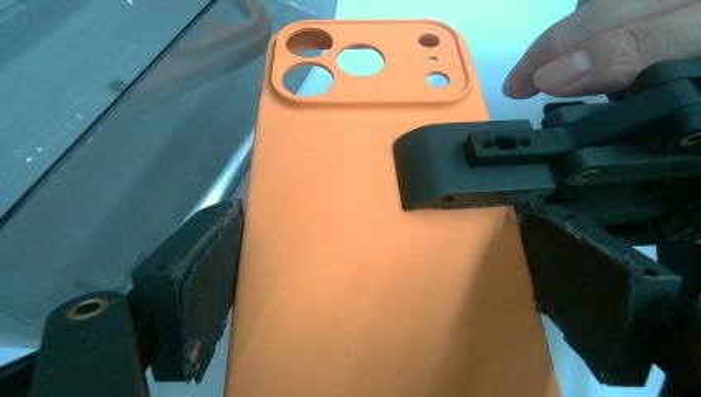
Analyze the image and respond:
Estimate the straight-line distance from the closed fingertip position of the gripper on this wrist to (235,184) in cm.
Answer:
9.1

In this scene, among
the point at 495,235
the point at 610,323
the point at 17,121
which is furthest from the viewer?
the point at 17,121

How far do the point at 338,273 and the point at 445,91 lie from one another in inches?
2.31

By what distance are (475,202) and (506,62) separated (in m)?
0.214

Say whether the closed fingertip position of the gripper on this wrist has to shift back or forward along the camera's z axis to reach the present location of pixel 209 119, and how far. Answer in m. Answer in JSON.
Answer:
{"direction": "forward", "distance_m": 0.075}

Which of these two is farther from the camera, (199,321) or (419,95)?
(419,95)

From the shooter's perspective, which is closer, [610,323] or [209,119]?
[610,323]

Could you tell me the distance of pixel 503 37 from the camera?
0.268 metres

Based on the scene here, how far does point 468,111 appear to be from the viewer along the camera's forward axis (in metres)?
0.097

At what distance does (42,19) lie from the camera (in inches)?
7.78

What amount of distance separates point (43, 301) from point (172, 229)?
0.171 feet

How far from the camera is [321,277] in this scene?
0.077 metres

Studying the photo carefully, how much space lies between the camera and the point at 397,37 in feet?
0.364

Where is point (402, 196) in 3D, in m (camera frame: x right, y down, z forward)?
(0.013, 0.000, 0.085)

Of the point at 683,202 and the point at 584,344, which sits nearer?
the point at 584,344

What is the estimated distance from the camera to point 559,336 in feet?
0.561

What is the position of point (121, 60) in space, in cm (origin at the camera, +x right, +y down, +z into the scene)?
(-12.5, -7.5, 19.5)

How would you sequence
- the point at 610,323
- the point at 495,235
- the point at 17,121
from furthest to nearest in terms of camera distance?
the point at 17,121 > the point at 495,235 > the point at 610,323

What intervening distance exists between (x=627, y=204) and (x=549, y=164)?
0.034 m

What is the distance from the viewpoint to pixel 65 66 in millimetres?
187

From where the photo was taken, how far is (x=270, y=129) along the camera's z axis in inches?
3.63

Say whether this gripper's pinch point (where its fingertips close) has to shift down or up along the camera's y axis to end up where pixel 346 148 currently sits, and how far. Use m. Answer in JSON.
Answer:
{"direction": "up", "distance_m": 0.019}

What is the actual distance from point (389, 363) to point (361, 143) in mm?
51

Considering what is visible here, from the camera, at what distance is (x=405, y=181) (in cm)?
8.5

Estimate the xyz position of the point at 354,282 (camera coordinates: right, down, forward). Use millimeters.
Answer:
(1, 18, 77)

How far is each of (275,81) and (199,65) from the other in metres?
0.130

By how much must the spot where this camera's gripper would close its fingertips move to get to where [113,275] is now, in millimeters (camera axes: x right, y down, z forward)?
(-107, 25, 33)
